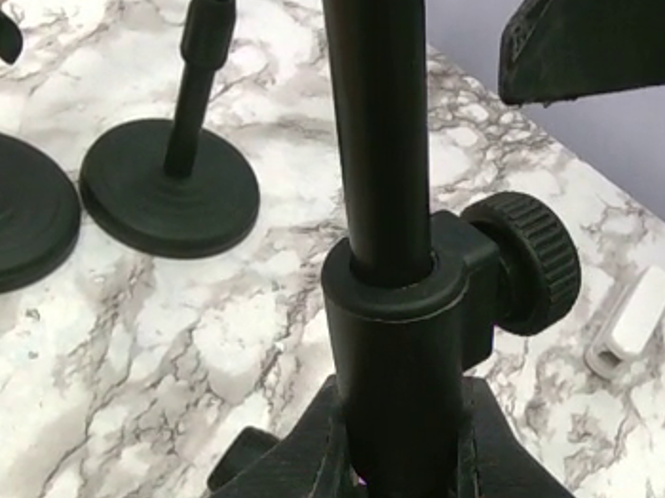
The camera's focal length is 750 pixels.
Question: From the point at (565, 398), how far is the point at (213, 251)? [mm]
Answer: 257

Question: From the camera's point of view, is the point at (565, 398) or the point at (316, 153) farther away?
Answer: point at (316, 153)

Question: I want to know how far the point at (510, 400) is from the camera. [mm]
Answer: 484

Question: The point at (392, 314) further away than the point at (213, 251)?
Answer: Nope

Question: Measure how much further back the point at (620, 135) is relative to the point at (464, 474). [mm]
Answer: 597

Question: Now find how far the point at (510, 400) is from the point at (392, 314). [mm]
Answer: 420

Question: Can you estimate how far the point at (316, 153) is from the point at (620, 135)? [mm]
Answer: 308

